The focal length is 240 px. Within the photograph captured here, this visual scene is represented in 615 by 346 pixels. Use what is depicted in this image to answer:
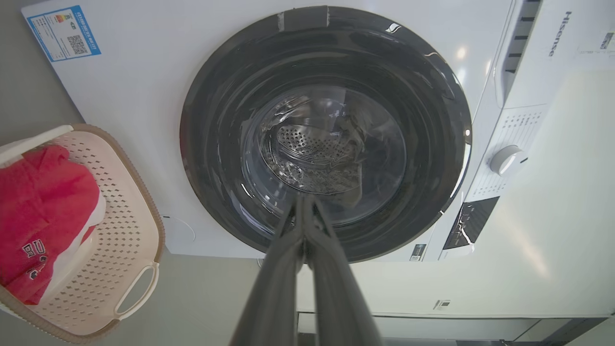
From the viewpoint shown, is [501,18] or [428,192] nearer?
[501,18]

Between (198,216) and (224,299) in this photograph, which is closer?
(198,216)

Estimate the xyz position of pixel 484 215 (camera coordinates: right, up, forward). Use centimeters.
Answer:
(38.7, -11.0, 49.0)

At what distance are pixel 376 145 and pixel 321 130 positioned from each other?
102mm

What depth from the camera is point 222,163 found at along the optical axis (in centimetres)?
42.0

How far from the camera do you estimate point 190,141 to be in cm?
39.2

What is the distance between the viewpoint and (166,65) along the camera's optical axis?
353 mm

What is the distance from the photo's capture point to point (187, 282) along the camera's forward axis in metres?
0.76

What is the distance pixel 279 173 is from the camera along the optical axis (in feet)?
1.57

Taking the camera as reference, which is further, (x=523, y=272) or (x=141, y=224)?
(x=523, y=272)

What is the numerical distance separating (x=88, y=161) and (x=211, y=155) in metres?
0.20

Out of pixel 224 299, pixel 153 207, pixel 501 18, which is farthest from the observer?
pixel 224 299

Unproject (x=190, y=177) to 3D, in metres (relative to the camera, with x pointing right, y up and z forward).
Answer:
(-0.211, -0.024, 0.432)

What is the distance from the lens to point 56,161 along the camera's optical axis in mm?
327

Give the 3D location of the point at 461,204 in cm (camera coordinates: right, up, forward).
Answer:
(32.0, -8.3, 47.0)

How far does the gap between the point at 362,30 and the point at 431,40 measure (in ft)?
0.32

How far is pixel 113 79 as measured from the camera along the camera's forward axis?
14.76 inches

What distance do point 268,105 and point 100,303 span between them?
435 millimetres

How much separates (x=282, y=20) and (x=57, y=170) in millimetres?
388

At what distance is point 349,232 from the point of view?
0.49 meters

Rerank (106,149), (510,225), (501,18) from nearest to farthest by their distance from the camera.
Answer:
1. (501,18)
2. (106,149)
3. (510,225)

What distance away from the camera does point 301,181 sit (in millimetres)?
491

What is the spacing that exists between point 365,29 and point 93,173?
1.615 feet
